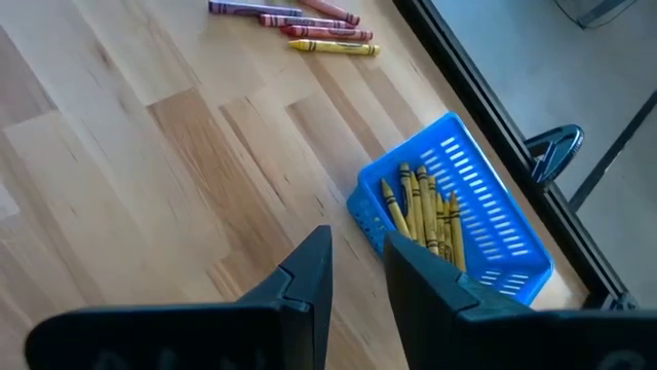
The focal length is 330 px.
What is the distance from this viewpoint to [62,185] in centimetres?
19.9

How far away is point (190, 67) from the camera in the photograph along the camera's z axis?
0.822 feet

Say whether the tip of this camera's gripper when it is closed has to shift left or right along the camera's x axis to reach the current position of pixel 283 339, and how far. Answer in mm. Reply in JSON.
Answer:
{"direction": "left", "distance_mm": 16}

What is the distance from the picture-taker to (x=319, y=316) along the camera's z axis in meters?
0.070

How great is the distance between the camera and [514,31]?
6.636ft

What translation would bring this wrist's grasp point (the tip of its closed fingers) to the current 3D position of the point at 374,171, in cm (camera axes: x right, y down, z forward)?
(1.7, -2.8, 11.9)

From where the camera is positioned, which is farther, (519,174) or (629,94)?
(629,94)

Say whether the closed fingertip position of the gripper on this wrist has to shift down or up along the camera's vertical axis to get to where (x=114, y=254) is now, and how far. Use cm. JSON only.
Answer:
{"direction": "down", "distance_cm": 2.4}

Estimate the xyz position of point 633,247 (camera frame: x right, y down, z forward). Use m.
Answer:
(1.758, 0.363, 1.933)

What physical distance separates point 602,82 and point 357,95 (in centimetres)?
277.0

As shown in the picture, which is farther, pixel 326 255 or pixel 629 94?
pixel 629 94

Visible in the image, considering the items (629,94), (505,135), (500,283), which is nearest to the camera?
(500,283)

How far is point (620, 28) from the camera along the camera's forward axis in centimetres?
259.1

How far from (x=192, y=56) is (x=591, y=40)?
3044 millimetres

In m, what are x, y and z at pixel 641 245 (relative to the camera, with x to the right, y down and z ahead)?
(1.832, 0.357, 1.968)

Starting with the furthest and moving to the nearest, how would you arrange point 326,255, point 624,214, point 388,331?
1. point 624,214
2. point 388,331
3. point 326,255

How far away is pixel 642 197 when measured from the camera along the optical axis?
2108 millimetres

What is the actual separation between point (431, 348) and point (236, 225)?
187 mm

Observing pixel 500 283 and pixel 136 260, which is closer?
pixel 136 260

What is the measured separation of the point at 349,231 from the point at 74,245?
0.181 m

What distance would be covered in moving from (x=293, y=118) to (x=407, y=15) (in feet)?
0.620

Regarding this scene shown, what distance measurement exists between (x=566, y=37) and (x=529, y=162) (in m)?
2.541

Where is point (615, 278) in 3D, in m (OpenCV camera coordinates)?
(0.301, 0.099, 0.353)

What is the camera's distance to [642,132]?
232.7cm

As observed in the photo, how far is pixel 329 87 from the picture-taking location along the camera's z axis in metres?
0.296

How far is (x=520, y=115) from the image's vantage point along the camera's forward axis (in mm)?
1829

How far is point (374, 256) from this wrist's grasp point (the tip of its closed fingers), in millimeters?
167
